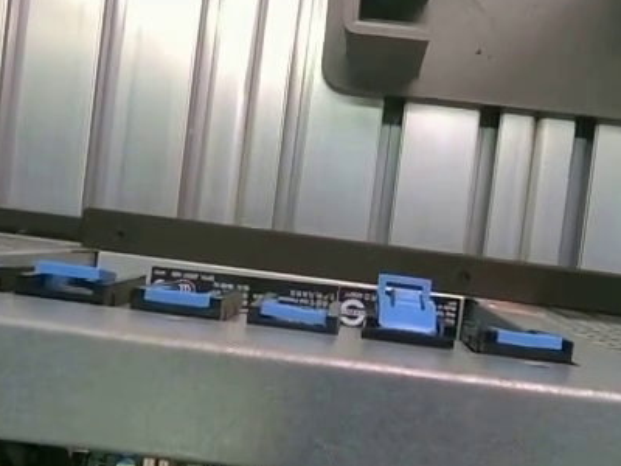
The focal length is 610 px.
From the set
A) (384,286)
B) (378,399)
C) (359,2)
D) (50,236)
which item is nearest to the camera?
(378,399)

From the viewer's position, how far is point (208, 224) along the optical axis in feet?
0.792

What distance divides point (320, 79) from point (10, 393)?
19.2cm

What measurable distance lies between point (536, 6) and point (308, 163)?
4.38 inches

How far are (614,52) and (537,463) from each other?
0.211m

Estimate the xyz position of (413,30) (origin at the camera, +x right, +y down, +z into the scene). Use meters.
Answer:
(0.035, -0.068, 0.207)

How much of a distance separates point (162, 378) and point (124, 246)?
167 millimetres

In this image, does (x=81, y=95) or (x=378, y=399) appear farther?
(x=81, y=95)

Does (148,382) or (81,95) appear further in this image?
(81,95)

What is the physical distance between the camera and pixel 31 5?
10.26 inches

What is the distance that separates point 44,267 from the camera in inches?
4.34

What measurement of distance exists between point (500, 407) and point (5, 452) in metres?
0.156

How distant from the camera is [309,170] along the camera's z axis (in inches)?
9.89

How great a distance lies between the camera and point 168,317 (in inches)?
4.02

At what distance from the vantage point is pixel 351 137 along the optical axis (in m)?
0.250

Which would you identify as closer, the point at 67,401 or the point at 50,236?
the point at 67,401

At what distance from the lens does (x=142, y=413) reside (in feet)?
0.275

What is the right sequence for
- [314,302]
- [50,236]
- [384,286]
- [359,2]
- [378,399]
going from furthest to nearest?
[50,236]
[314,302]
[359,2]
[384,286]
[378,399]

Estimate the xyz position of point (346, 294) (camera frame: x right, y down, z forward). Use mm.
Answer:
(14, 24, 233)

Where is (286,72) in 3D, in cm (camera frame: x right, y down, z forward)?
(-0.9, -6.5, 25.2)

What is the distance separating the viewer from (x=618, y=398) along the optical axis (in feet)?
0.261

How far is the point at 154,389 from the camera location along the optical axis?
84mm

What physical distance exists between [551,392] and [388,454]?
2.4cm
